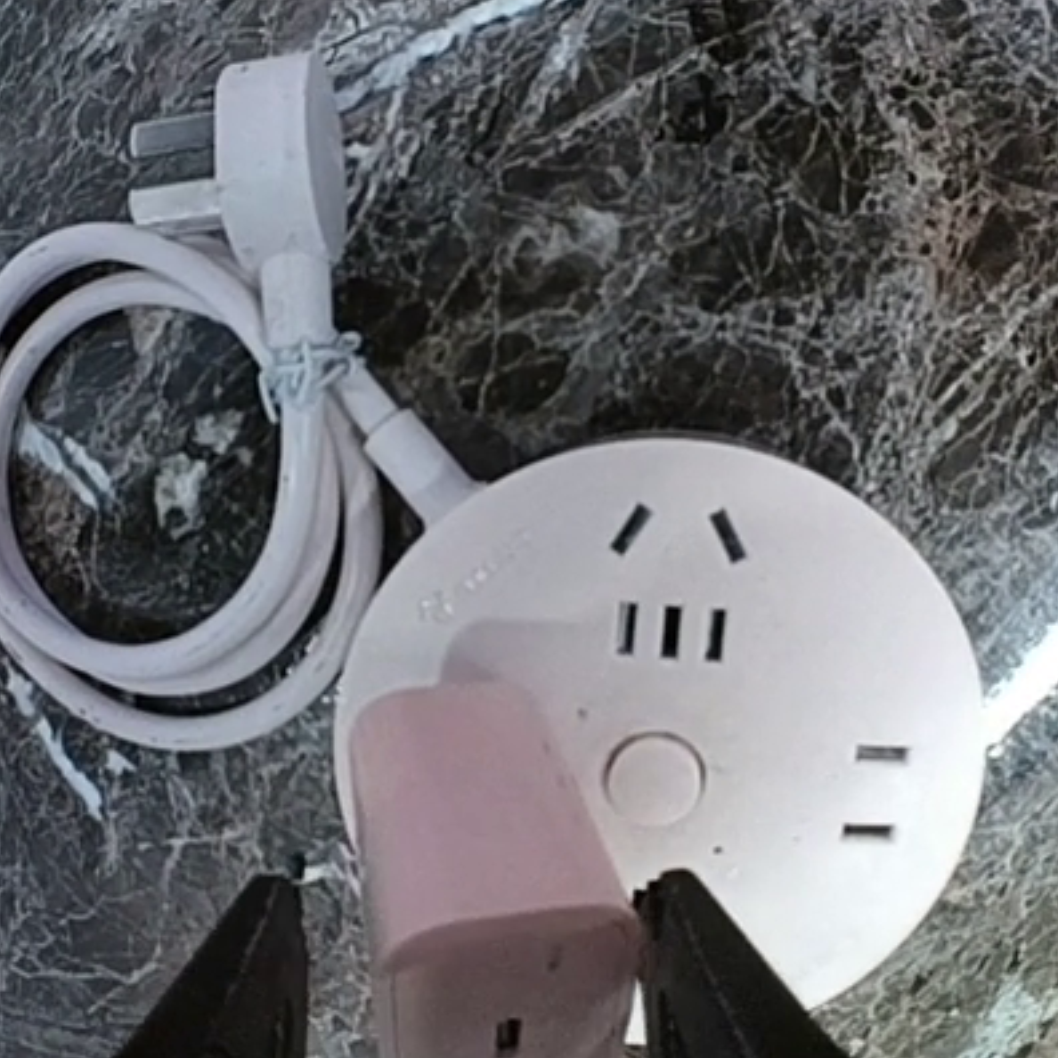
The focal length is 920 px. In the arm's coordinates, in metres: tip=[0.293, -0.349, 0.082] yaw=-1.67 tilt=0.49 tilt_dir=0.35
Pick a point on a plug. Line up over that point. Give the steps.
Plug: pixel (506, 928)
Spot straight below the gripper: (485, 916)
Error right in the picture: about 0.004 m
Error up in the picture: about 0.007 m
Picture right, in the arm's axes = (cos(yaw), sin(yaw)) = (cos(-1.67), sin(-1.67)) = (-0.099, -0.995)
Picture up, in the arm's axes = (-sin(yaw), cos(yaw)) = (0.995, -0.099)
Move = error right * picture right + error up * picture up = 0.004 * (-0.099, -0.995) + 0.007 * (0.995, -0.099) = (0.007, -0.005) m
Goal = tip + move = (0.293, -0.349) + (0.007, -0.005) = (0.300, -0.354) m
Length of the move = sqrt(0.007^2 + (-0.005)^2) = 0.009 m
Lined up already (within 0.02 m)? 0.009 < 0.02, so yes
